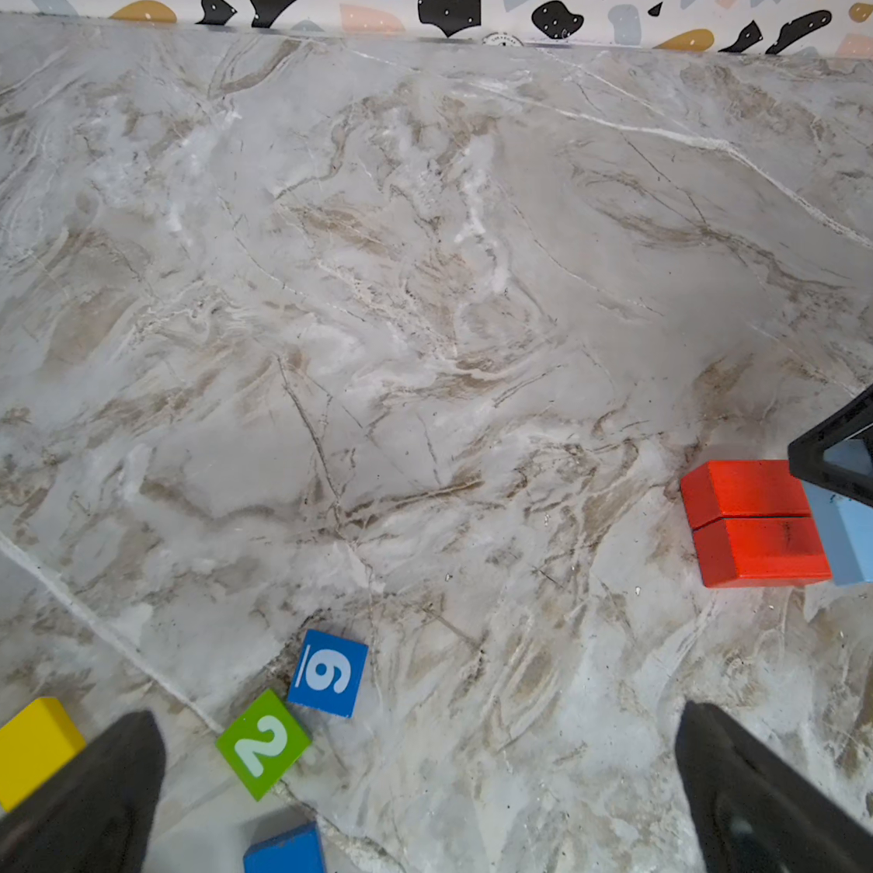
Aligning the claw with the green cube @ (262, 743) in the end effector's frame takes 3 inches to the left and 5 inches down.
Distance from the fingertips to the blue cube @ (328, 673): 6 inches.
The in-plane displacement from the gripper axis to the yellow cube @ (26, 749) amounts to 6 inches to the left and 4 inches down.
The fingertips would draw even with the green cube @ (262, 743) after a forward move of 3 inches.
